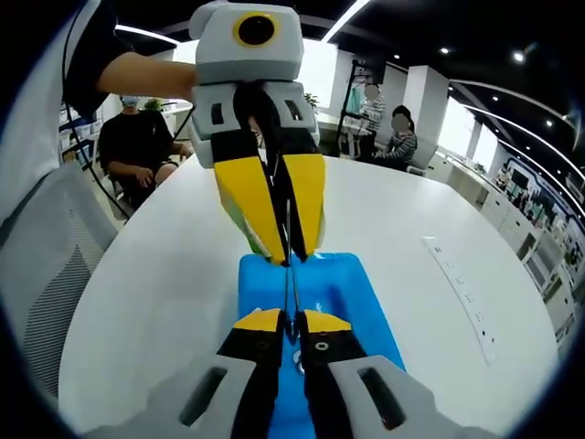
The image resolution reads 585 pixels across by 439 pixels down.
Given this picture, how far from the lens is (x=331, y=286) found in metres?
0.214

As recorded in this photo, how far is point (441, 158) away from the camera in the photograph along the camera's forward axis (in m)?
2.217

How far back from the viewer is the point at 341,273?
20.5cm

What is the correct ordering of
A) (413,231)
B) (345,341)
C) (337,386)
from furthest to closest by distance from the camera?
(413,231) → (345,341) → (337,386)

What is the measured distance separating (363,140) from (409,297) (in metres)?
2.338

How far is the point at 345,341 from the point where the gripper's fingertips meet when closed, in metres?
0.058

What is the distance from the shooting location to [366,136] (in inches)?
82.65

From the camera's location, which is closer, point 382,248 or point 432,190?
point 382,248

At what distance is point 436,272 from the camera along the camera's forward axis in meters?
0.262

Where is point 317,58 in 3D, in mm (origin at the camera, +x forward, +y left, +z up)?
(3007, -513, 3514)

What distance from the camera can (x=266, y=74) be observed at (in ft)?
0.353

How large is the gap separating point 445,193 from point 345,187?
0.564 meters

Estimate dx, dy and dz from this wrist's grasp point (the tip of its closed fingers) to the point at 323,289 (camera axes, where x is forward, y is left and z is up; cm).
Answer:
(8.9, -3.0, -1.6)

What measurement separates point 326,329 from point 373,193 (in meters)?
0.451

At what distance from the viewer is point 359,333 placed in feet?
0.533

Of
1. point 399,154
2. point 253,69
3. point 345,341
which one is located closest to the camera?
point 345,341

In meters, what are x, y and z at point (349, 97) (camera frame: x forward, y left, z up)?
(1.494, -0.529, 1.188)

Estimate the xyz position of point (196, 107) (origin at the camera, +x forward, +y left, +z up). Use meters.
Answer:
(0.092, 0.060, 0.071)

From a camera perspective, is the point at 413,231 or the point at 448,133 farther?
the point at 448,133

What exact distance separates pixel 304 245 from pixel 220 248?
20.4 centimetres

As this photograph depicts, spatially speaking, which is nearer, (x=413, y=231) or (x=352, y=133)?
(x=413, y=231)

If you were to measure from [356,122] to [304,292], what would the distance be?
2.169 m

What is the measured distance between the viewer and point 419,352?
5.92 inches

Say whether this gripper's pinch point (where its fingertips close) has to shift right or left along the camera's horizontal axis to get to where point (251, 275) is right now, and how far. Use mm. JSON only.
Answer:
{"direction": "left", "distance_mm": 45}

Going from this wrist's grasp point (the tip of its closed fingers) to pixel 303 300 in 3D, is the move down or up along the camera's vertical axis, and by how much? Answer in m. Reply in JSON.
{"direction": "down", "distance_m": 0.024}

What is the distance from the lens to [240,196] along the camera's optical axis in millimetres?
75

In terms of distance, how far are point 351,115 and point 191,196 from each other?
172.8 centimetres
